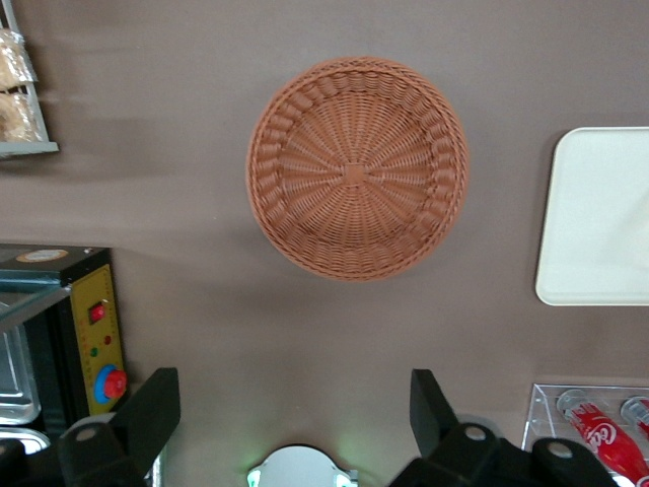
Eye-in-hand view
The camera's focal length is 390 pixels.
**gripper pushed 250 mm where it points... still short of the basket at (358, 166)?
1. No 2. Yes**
2

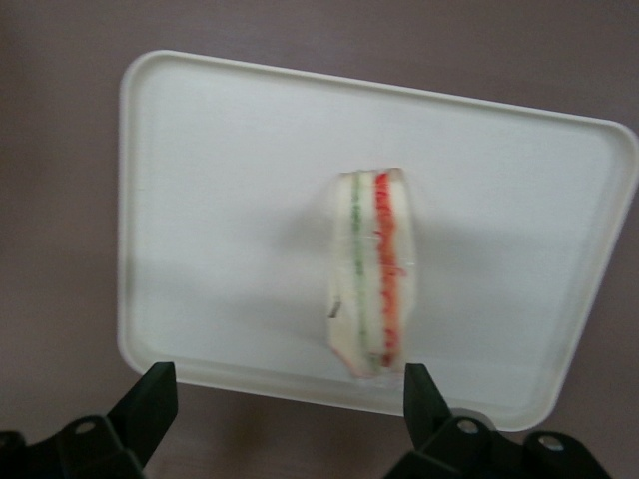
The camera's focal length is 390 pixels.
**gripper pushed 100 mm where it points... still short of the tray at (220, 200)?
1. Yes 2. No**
1

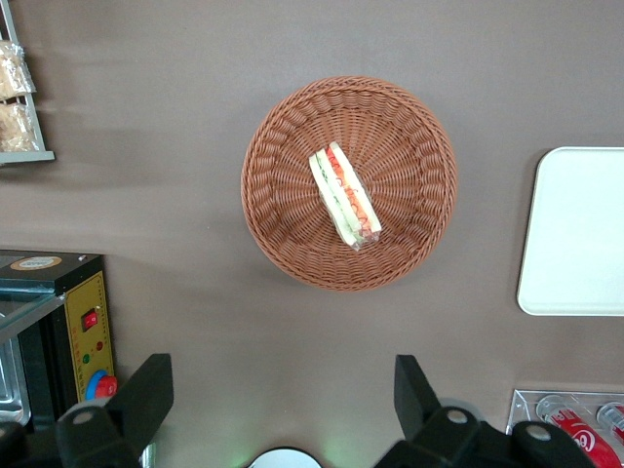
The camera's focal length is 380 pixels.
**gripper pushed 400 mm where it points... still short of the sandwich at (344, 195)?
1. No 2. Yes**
1

